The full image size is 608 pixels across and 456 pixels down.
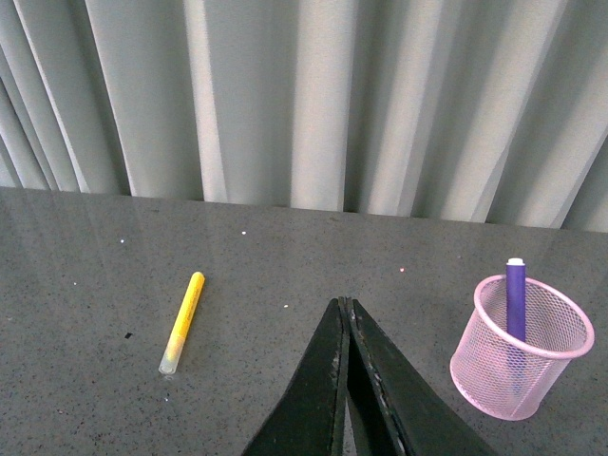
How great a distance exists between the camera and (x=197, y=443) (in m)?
0.300

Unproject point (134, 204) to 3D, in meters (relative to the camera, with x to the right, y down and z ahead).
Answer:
(-0.274, -0.047, 0.611)

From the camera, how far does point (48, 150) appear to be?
574 millimetres

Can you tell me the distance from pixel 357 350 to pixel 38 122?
64.0 centimetres

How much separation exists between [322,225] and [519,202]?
331mm

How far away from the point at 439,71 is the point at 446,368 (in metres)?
0.373

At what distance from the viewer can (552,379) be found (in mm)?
301

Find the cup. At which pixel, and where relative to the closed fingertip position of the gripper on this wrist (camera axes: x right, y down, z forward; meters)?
[520,346], offset (0.151, 0.062, 0.176)

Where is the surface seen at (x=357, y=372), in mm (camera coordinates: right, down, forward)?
(11, 29, 78)

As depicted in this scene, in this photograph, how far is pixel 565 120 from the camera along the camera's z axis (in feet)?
1.744

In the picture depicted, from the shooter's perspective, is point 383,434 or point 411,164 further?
point 411,164

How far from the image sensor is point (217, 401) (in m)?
0.331

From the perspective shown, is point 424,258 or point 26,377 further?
point 424,258

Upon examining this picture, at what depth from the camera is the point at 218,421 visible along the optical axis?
31.6cm

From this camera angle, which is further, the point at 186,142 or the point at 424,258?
the point at 186,142

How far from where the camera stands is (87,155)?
589mm

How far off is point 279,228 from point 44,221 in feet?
1.144

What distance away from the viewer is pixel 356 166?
0.609 m
